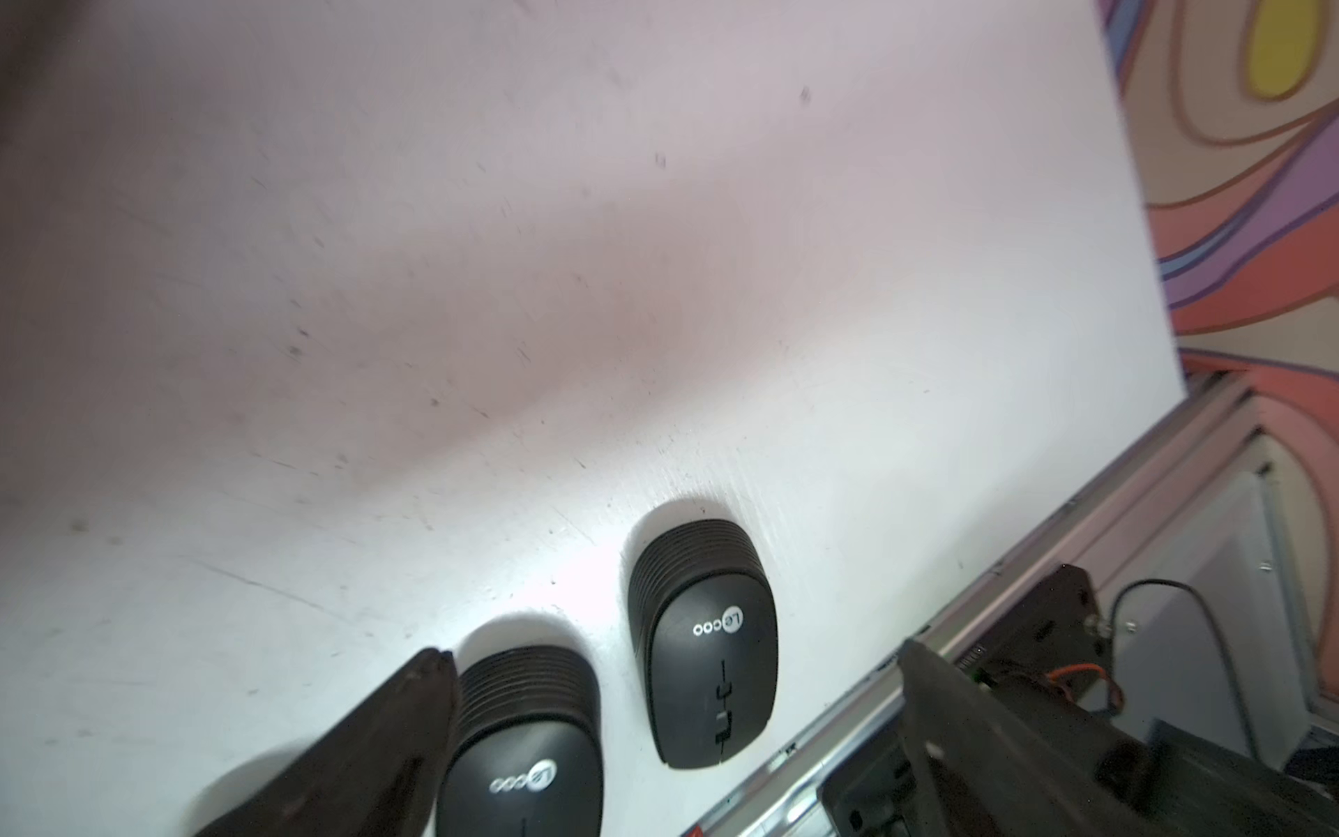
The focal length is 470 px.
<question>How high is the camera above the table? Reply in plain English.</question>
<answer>The lens's height over the table is 0.191 meters.</answer>
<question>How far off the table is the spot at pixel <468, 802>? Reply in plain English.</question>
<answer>The spot at pixel <468, 802> is 0.024 meters above the table.</answer>
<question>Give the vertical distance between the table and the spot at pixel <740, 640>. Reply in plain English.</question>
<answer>Relative to the table, the height of the spot at pixel <740, 640> is 0.023 meters.</answer>
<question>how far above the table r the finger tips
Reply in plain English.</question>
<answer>To bring its tips level with the table, the hand must descend 0.103 meters.</answer>
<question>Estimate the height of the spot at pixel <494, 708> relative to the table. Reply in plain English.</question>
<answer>Measured up from the table, the spot at pixel <494, 708> is at 0.020 meters.</answer>
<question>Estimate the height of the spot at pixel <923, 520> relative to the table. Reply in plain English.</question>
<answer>The spot at pixel <923, 520> is 0.000 meters above the table.</answer>
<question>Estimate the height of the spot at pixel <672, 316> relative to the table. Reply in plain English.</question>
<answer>Measured up from the table, the spot at pixel <672, 316> is at 0.000 meters.</answer>
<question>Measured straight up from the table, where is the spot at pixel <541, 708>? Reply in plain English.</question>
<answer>The spot at pixel <541, 708> is 0.023 meters above the table.</answer>
